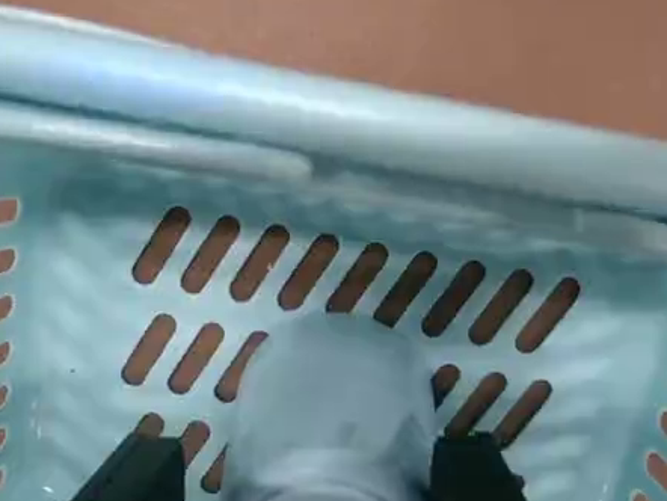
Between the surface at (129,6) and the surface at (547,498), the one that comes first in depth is the surface at (129,6).
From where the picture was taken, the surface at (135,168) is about 0.21 m away.
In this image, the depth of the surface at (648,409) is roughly 0.21 m.
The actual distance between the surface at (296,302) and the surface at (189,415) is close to 0.06 m.
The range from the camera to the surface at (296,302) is 0.22 m.
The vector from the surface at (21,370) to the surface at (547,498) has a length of 0.21 m.
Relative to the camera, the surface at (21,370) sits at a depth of 0.22 m.
